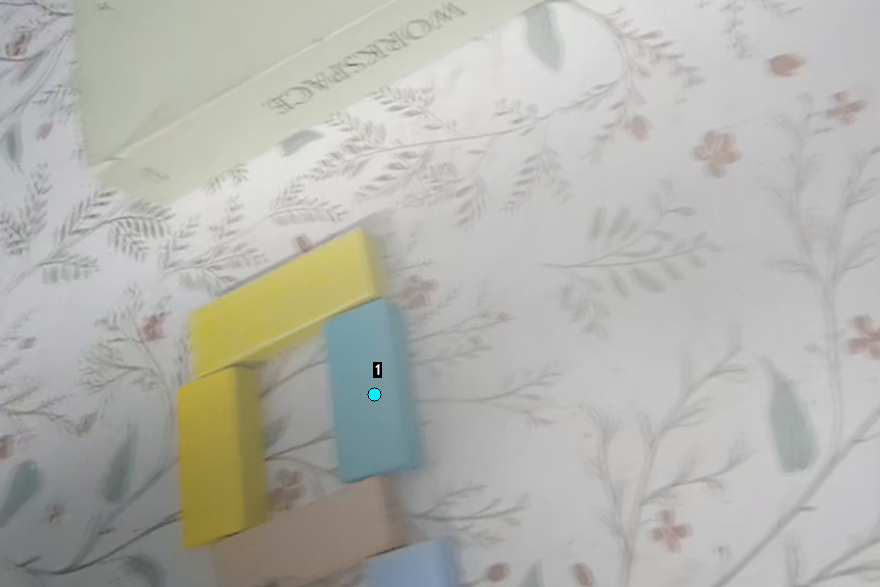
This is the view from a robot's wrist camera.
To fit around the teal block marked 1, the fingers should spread 3.4 centimeters.
